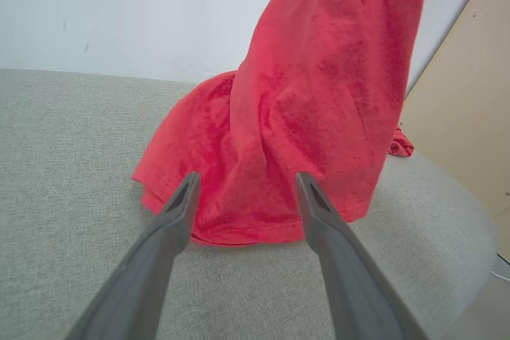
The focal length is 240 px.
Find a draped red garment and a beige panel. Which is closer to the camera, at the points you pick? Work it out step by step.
Draped red garment: at (294, 132), depth ≈ 18.2 cm
Beige panel: at (498, 106), depth ≈ 77.1 cm
Compare the depths: 18.2 < 77.1
Closer: draped red garment
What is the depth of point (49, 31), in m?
0.391
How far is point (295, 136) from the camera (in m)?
0.183
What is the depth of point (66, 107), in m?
0.255
